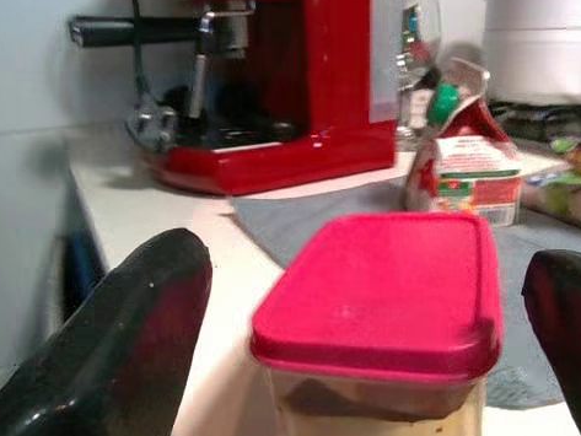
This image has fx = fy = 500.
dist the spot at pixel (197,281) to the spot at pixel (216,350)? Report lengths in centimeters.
15.1 centimeters
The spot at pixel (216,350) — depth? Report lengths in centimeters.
23.6 centimeters
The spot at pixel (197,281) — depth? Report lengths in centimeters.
9.4 centimeters
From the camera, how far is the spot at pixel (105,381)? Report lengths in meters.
0.062 meters
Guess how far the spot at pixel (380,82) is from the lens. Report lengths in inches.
19.8 inches
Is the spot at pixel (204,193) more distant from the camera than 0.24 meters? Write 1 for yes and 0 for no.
1
